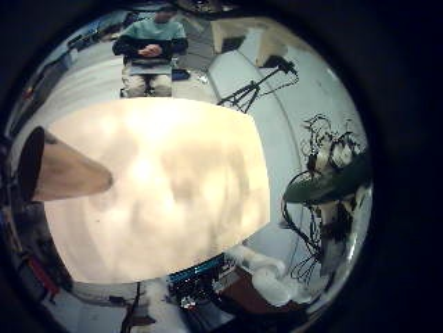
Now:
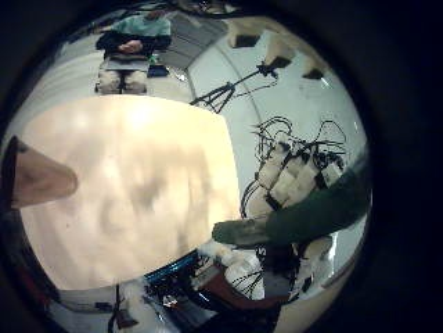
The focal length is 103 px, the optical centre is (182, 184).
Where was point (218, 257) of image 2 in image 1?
[245, 261]
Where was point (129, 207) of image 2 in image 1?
[162, 205]
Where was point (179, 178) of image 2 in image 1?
[211, 178]
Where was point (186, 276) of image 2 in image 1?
[209, 279]
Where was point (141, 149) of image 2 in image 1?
[174, 148]
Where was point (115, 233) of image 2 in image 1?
[145, 230]
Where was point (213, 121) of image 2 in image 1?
[242, 120]
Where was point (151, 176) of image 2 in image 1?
[183, 176]
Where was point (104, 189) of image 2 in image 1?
[138, 187]
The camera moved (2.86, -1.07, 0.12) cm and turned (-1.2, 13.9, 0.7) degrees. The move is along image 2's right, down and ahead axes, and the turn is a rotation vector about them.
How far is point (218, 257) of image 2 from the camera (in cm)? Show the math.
Match in image 1: (245, 261)
Lens distortion: too large to triangulate
Depth by eye ≈ 45.0 cm
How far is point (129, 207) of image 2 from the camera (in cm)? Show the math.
Match in image 1: (162, 205)
Lens distortion: too large to triangulate
Depth by eye ≈ 33.3 cm
